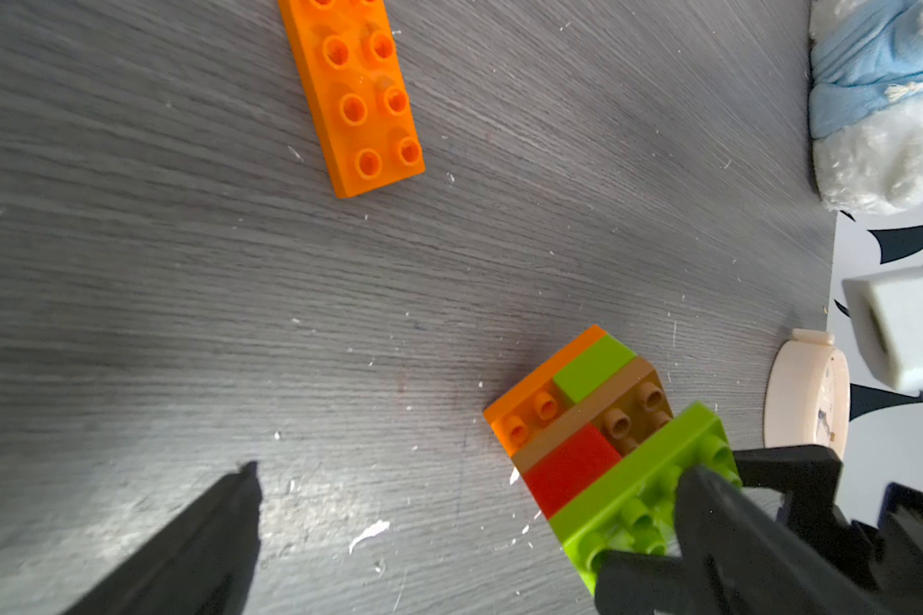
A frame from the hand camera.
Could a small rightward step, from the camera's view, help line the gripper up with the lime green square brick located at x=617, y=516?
Yes.
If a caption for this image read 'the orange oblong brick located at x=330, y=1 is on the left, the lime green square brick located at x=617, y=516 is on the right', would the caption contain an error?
No.
